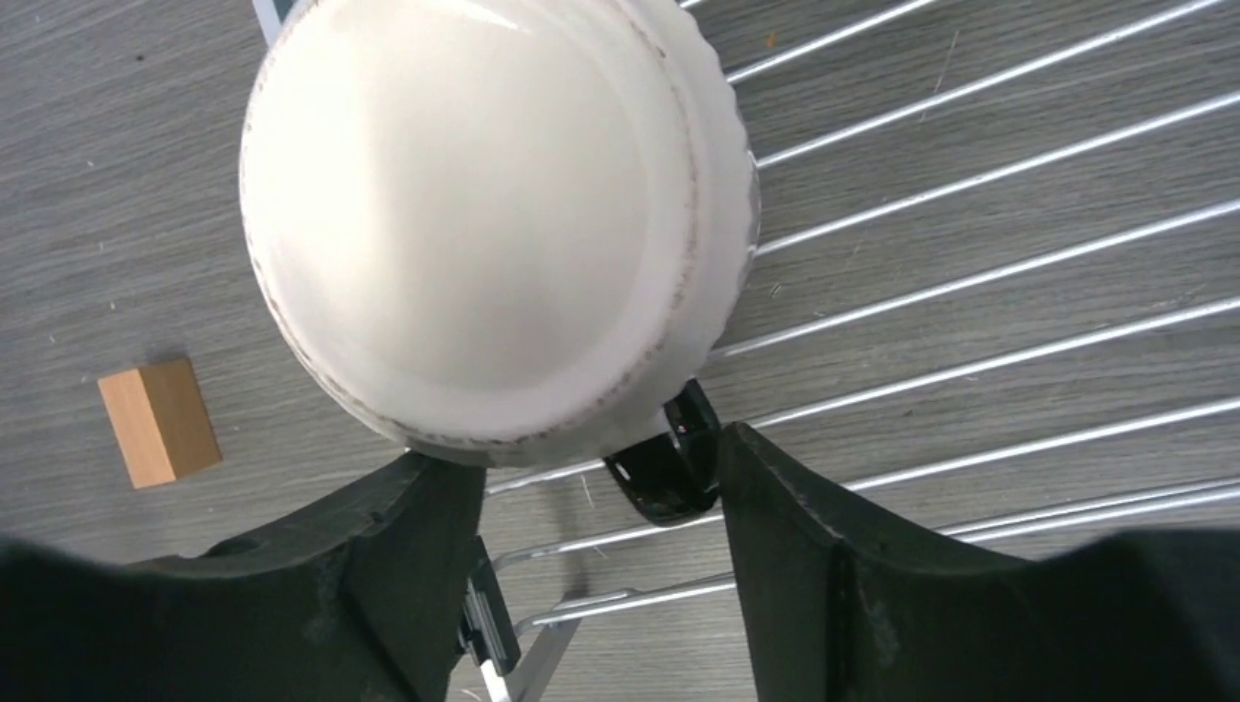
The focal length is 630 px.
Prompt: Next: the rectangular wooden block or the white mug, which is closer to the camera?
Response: the white mug

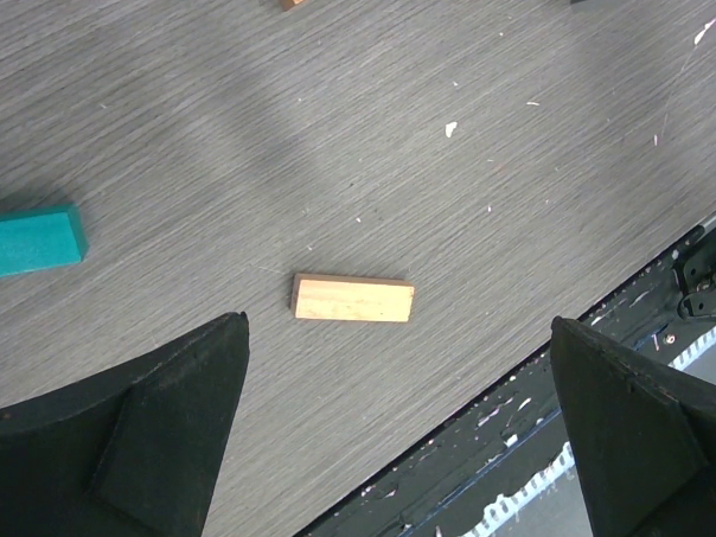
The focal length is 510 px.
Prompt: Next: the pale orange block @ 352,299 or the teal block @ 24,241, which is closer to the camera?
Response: the teal block

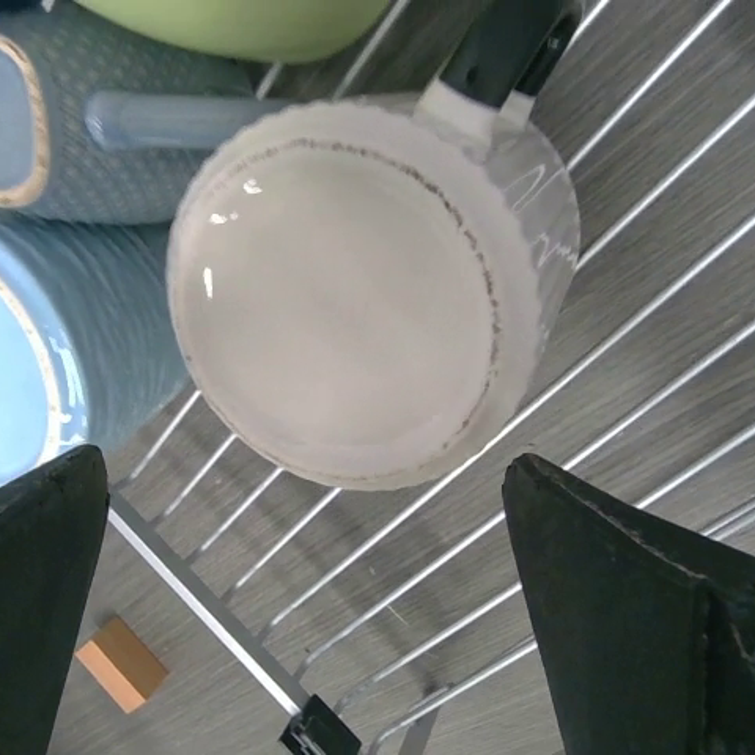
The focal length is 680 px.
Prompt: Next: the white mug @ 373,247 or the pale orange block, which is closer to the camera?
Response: the white mug

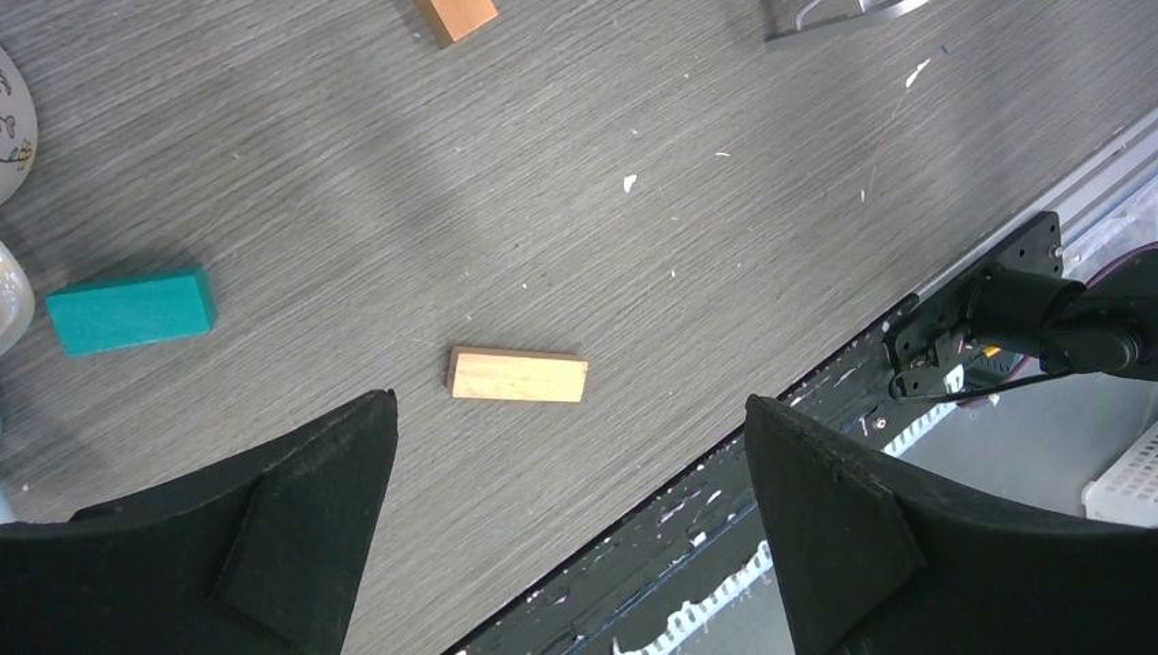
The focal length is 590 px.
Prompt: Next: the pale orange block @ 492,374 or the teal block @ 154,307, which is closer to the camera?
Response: the teal block

